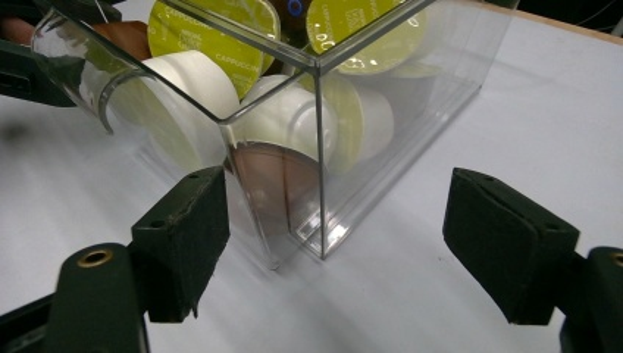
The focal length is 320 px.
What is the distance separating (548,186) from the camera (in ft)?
0.620

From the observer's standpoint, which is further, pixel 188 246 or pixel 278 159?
pixel 278 159

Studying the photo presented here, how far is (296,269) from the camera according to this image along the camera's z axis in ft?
0.533

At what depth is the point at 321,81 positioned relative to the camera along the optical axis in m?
0.081

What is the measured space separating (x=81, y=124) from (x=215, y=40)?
0.509 feet

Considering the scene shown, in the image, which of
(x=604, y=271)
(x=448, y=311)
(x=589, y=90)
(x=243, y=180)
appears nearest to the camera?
(x=604, y=271)

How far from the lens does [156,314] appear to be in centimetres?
6.7

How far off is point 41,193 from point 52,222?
2.8 cm

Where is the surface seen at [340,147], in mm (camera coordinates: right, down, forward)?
(10, -10, 114)

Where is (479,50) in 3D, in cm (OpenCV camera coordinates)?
(10.0, -7.4, 18.8)

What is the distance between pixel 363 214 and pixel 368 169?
0.105 ft

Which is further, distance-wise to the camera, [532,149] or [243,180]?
[532,149]

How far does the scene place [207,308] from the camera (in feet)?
0.499

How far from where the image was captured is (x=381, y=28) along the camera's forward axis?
3.65 inches

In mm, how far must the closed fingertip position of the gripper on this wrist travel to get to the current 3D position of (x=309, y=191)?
15

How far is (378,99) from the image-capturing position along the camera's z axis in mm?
120

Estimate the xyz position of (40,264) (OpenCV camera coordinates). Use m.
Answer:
(-0.146, 0.047, 0.171)

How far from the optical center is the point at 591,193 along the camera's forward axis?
0.605ft

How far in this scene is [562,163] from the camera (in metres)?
0.199

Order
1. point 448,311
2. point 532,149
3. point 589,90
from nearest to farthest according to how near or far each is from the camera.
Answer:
point 448,311, point 532,149, point 589,90

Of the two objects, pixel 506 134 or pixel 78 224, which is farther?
pixel 506 134

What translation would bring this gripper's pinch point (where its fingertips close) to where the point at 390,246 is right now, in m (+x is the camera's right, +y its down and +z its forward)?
(0.033, 0.030, 0.056)

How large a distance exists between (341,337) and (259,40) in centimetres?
12.5

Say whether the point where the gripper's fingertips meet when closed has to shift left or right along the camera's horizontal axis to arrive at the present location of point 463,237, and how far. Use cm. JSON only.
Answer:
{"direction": "right", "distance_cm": 3.4}

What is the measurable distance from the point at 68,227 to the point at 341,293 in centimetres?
16.1

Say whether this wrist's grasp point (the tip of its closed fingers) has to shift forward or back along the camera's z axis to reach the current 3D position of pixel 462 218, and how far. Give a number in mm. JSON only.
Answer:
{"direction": "back", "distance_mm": 22}

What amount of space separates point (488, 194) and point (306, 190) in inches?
2.44
